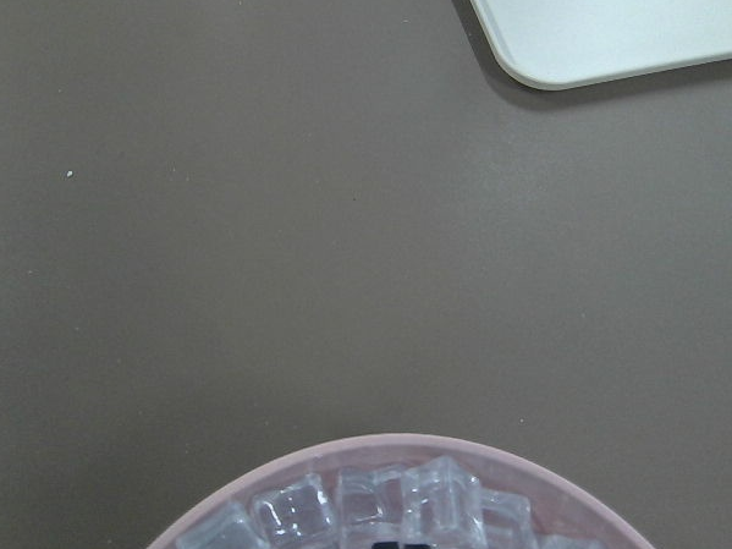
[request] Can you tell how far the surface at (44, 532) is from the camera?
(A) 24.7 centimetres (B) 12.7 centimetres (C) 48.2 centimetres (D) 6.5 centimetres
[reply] A
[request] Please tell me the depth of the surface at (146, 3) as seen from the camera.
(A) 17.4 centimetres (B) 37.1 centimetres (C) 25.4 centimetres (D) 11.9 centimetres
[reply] B
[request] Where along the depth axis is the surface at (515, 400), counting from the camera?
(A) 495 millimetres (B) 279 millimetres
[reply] B
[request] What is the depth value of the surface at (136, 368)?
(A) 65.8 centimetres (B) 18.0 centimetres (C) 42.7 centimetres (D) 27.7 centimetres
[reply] D
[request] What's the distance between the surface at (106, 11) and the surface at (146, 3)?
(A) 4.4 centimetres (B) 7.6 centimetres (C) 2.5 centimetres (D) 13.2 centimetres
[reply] C
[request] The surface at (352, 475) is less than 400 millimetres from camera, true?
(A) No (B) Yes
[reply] B
